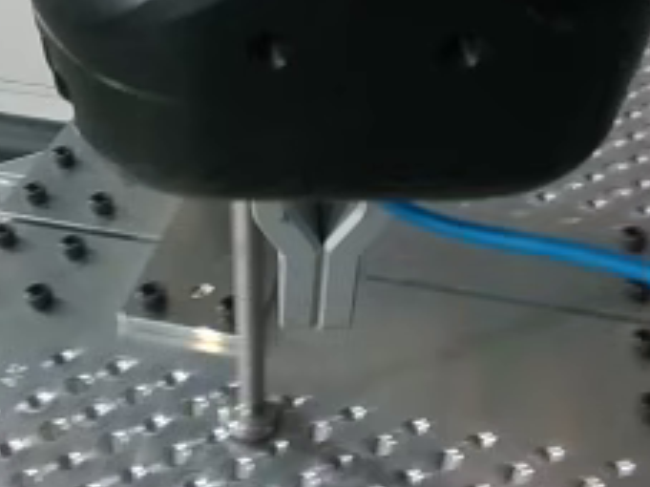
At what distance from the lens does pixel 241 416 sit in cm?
26.7

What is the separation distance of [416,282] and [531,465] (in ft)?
0.287

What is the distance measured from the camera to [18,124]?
0.460m

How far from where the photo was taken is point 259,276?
23.1cm

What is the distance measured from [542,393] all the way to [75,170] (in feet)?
0.717

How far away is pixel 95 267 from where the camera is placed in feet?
1.079

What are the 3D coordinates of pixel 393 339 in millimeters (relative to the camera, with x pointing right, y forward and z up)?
(24, 307, -34)

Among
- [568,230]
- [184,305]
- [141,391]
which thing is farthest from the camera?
[568,230]

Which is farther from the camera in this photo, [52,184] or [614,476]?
[52,184]

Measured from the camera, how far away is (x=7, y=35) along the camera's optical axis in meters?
1.694

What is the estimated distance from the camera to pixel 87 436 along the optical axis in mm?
266

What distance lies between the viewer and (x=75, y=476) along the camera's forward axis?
0.832 ft

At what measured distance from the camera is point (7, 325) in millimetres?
302

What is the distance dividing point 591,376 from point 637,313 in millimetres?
40

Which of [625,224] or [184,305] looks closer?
[184,305]

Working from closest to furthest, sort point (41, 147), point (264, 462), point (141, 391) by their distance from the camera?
point (264, 462), point (141, 391), point (41, 147)

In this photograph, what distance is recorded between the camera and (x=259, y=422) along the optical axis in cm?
26.7

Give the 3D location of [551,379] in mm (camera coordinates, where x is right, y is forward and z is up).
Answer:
(75, 296, -45)

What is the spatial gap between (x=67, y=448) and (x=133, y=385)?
1.23 inches

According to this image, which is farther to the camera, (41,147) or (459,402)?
(41,147)

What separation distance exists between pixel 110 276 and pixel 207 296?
42 mm

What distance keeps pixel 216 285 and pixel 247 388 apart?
67mm

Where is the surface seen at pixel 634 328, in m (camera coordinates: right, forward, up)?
(0.108, 0.318, -0.030)
